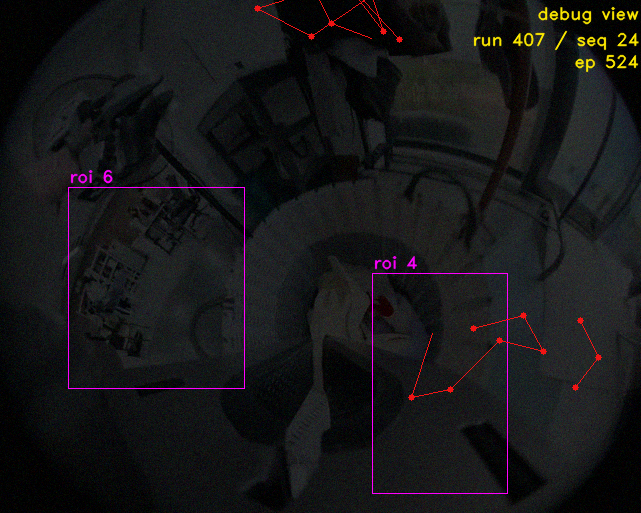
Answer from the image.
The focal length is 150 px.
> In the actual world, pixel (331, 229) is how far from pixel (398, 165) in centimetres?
88.6 cm
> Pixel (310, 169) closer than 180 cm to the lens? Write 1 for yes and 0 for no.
1
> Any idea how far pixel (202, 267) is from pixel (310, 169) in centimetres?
122.1 cm
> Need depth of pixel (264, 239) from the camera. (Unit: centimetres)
32.0 cm
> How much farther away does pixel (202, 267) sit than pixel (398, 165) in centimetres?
30.5 cm
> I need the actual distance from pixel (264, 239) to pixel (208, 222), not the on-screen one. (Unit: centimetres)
251.5 cm
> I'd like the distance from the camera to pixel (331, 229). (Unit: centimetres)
37.7 cm
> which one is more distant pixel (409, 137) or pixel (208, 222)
pixel (208, 222)
